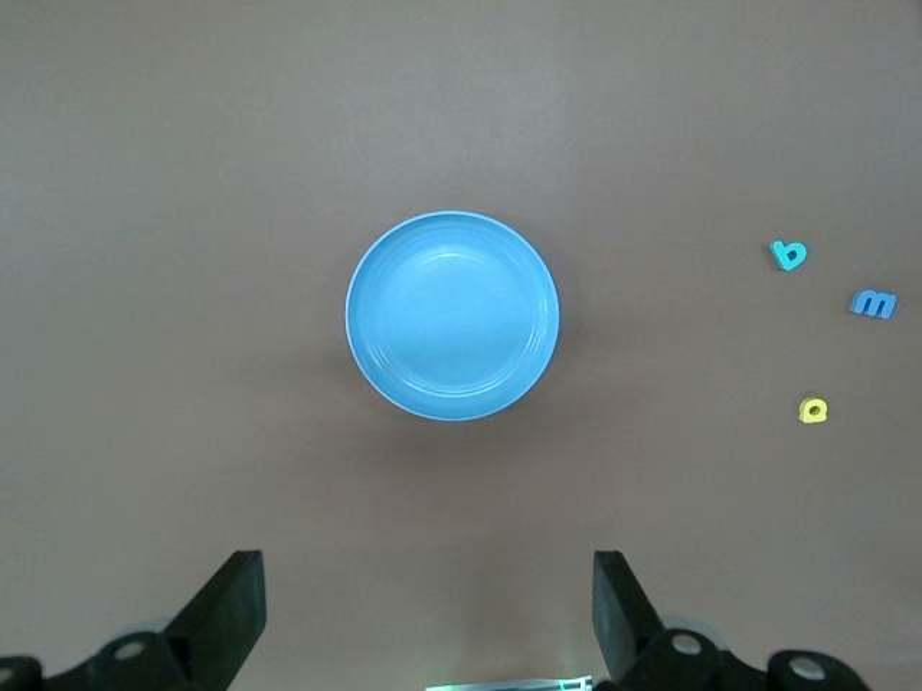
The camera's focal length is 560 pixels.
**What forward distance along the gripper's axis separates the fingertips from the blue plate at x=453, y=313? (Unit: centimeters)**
37.8

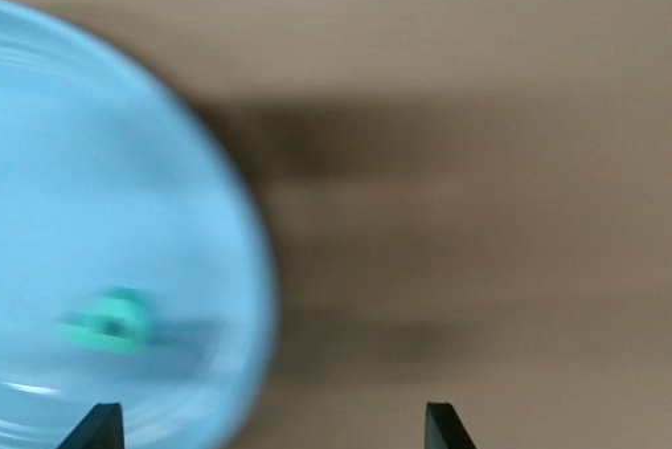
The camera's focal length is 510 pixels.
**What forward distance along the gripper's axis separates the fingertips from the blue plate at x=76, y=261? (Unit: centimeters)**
3.3

